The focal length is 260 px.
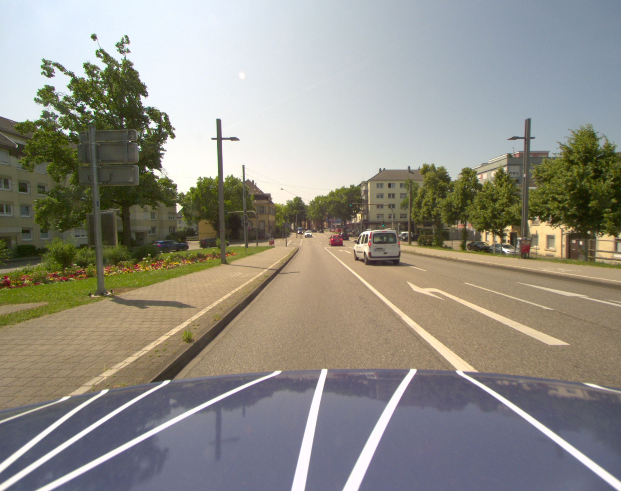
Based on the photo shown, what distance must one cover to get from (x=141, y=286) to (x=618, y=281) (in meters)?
14.9

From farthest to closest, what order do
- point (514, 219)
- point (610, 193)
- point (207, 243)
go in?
point (207, 243)
point (514, 219)
point (610, 193)

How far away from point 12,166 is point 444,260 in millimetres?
43695

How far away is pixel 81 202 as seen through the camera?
64.8ft

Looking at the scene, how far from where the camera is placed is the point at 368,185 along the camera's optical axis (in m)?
73.8

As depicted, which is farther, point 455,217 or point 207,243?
point 207,243

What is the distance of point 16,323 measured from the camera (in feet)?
16.3

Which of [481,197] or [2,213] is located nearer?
[481,197]

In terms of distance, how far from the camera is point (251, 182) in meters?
70.3

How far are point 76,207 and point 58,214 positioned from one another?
145 centimetres

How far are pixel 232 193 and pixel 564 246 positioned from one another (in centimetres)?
5112

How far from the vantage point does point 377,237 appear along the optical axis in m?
12.1

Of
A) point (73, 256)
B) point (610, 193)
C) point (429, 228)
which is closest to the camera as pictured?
point (73, 256)

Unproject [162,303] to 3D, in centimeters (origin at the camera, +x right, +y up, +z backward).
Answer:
(-350, -136, -651)

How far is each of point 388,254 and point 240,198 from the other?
47961 mm

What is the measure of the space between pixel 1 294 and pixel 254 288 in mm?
7647

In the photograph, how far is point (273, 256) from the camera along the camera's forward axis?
20.9 metres

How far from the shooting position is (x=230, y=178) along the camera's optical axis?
179 ft

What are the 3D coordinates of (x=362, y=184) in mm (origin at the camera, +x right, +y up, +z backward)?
(15657, 18193, -76689)

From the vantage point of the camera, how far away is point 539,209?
573 inches

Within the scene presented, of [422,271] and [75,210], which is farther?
[75,210]

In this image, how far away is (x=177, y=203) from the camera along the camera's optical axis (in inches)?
934

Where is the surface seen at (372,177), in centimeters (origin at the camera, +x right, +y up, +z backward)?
(1746, 1910, -7190)
